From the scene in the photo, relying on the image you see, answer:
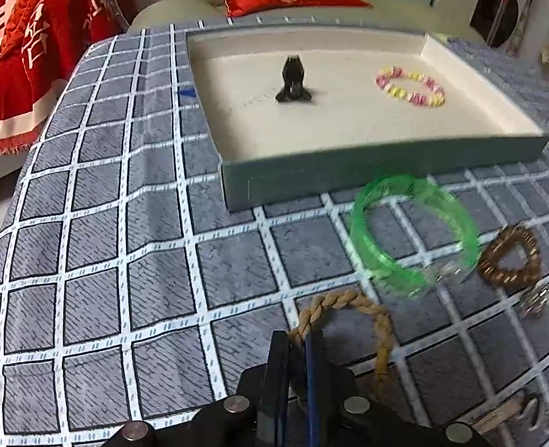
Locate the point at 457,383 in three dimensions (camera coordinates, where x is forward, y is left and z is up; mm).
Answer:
(116, -81, -70)

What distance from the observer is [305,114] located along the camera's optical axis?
0.232 m

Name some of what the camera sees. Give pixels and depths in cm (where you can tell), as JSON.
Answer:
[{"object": "pastel bead bracelet", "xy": [410, 85]}, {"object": "brown bead bracelet", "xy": [489, 265]}, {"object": "green bangle", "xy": [402, 279]}, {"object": "cream-lined tray", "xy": [372, 171], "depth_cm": 17.9}, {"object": "black hair clip", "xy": [293, 82]}, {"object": "tan rope bracelet", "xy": [351, 303]}]

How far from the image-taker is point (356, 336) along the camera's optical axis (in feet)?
0.432

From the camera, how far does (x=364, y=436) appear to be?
0.063 meters

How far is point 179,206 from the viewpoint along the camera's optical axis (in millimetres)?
176

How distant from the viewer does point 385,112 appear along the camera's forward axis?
0.242 meters

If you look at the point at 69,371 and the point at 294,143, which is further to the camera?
the point at 294,143

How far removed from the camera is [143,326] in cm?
13.2

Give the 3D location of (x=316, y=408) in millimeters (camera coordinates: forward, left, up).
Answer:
(74, -10, -47)

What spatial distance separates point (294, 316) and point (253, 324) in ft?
0.061

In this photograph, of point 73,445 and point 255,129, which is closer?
point 73,445

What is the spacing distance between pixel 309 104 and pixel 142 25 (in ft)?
1.382

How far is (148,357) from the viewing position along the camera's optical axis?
4.86 inches

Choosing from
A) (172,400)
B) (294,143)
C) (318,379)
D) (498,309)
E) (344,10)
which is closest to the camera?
(318,379)

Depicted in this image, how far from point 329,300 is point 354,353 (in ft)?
0.086

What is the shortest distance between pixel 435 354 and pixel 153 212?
160 mm

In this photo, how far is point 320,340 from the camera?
10.7 centimetres
